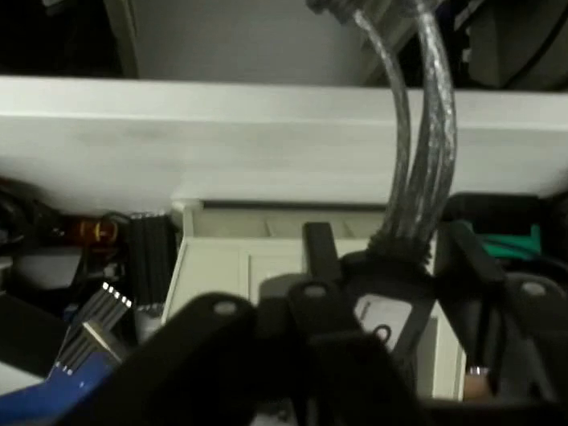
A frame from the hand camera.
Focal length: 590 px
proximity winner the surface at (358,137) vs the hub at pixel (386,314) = The hub at pixel (386,314).
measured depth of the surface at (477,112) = 11.9 inches.
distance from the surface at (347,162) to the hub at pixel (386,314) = 7.8 inches.
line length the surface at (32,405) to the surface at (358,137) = 15.7 inches.
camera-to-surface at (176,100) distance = 11.2 inches.
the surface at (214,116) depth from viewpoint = 11.2 inches.
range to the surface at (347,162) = 13.7 inches.
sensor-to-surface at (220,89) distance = 11.3 inches.
